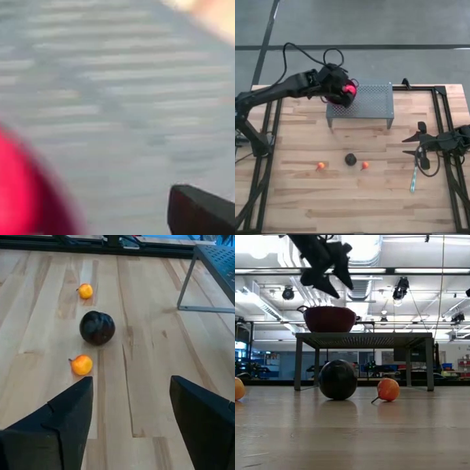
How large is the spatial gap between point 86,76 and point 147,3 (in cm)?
7.5

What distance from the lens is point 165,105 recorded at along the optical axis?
27.7 cm

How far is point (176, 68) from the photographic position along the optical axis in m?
0.293

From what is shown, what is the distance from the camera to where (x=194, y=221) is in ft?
0.335

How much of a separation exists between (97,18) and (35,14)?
0.040 m

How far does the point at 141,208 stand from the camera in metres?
0.243

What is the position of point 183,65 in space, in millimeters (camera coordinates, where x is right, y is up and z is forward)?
(38, 32, 295)

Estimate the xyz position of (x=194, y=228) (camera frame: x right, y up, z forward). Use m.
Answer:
(0.016, -0.024, 0.102)

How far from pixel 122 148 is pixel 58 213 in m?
0.097

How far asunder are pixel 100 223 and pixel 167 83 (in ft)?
0.324

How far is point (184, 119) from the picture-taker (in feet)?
0.907

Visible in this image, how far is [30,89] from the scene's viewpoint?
25.8 centimetres

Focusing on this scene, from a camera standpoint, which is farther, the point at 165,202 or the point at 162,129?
the point at 162,129

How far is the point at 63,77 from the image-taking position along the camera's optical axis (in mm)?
267

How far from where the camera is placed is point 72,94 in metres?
0.264

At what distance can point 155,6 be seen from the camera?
313 mm

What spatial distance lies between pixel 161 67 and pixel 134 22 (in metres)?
0.036

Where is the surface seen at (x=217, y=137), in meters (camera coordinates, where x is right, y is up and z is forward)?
(0.054, -0.011, 0.276)

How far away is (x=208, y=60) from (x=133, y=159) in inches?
3.49
